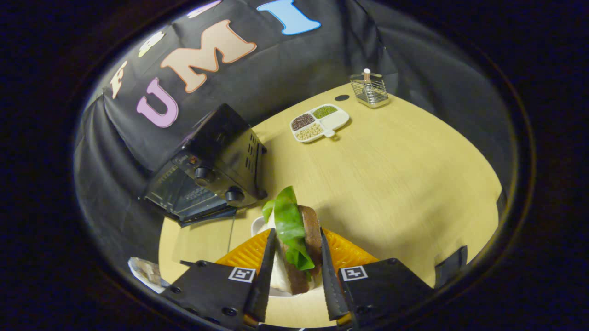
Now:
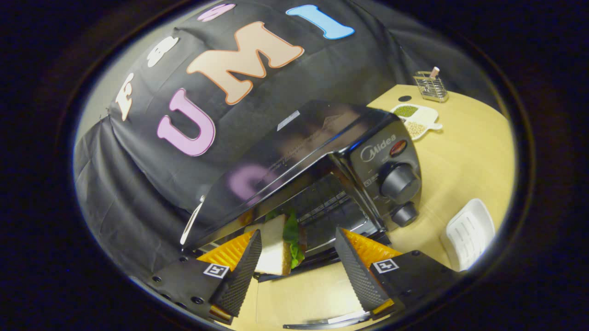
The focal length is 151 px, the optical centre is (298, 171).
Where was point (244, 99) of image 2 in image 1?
[199, 88]
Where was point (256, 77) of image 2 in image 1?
[210, 71]
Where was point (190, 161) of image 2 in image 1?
[159, 131]
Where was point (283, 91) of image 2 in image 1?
[230, 82]
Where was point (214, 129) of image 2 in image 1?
[177, 109]
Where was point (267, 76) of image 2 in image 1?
[219, 70]
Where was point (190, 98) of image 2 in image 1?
[161, 85]
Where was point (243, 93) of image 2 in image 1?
[198, 84]
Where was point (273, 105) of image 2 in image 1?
[221, 93]
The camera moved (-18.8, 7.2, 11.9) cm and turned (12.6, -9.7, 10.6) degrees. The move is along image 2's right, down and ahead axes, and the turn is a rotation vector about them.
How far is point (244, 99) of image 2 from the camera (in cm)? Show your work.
In image 1: (199, 88)
Lens distortion: too large to triangulate
Depth: about 45.2 cm
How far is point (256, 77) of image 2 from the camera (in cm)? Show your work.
In image 1: (210, 71)
Lens distortion: too large to triangulate
Depth: about 40.5 cm
